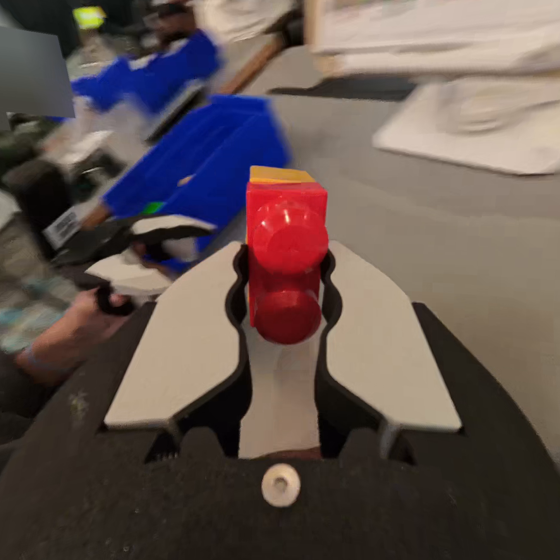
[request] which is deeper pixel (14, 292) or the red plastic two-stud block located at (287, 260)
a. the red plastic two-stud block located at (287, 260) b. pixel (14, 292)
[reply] b
